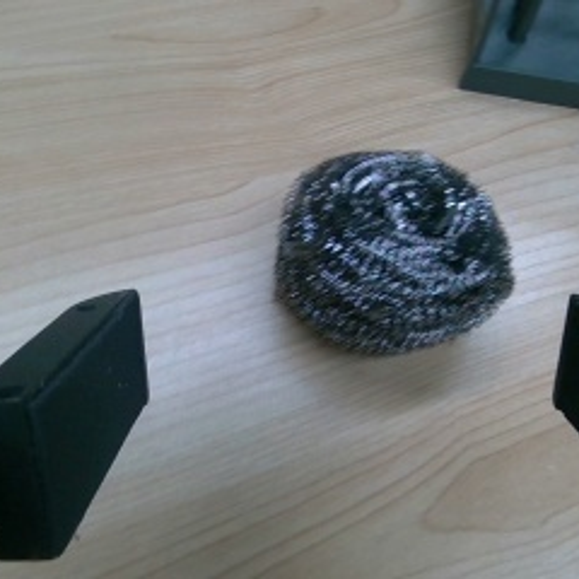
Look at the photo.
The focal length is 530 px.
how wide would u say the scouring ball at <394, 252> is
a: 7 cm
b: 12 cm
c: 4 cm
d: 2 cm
a

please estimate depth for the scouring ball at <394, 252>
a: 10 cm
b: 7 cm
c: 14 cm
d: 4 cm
c

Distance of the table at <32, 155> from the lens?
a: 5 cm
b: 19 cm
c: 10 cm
b

